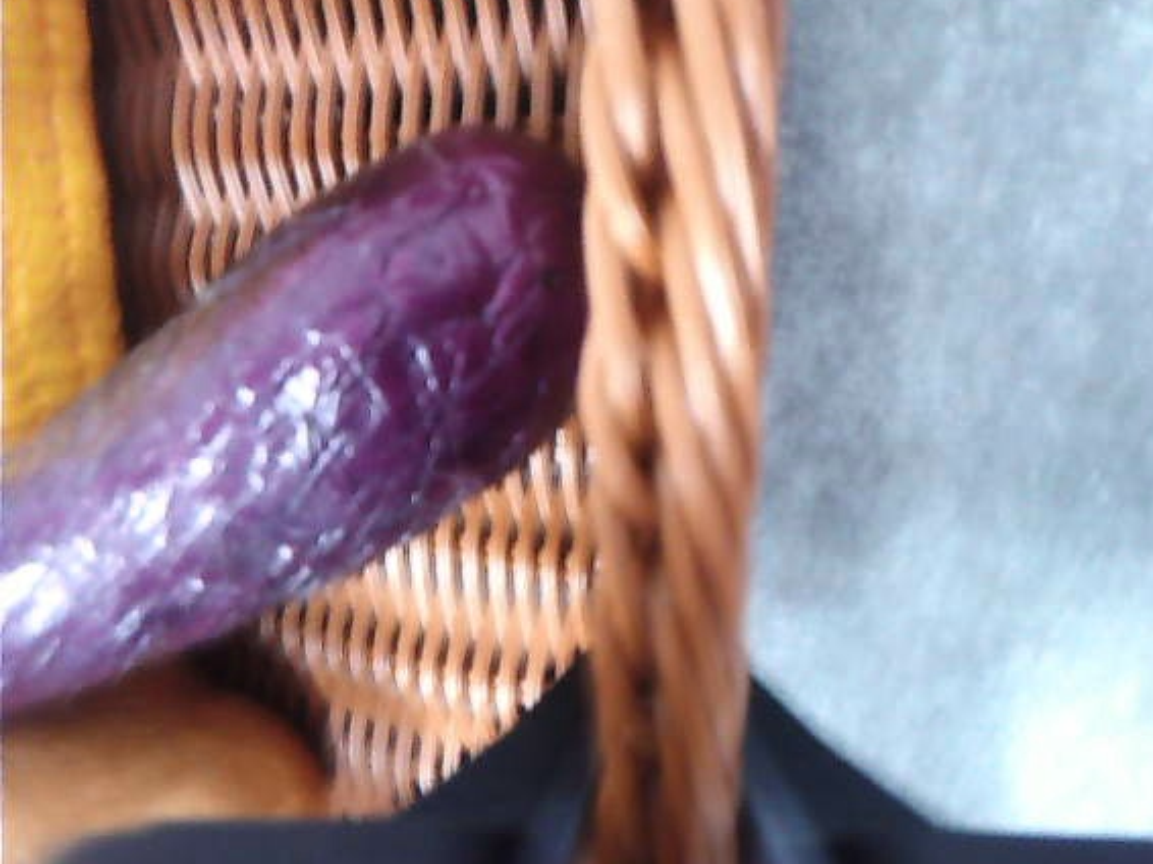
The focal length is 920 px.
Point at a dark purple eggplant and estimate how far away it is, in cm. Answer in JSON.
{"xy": [377, 363], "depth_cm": 10.1}
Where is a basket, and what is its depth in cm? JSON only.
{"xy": [247, 96], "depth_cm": 14.8}
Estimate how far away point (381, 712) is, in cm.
17.4
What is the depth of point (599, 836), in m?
0.08
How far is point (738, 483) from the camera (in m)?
0.08
